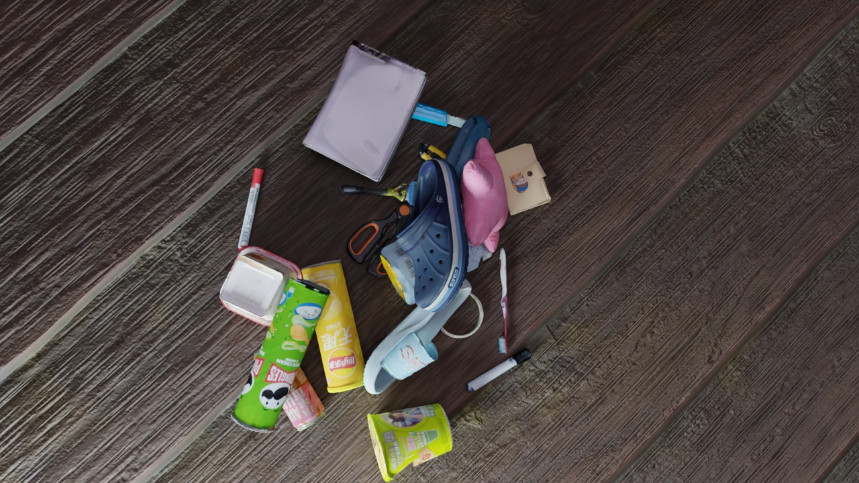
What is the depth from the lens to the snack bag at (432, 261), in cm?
104.5
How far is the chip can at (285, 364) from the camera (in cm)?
96.4
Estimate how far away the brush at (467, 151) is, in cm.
106.2
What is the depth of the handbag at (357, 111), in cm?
103.9
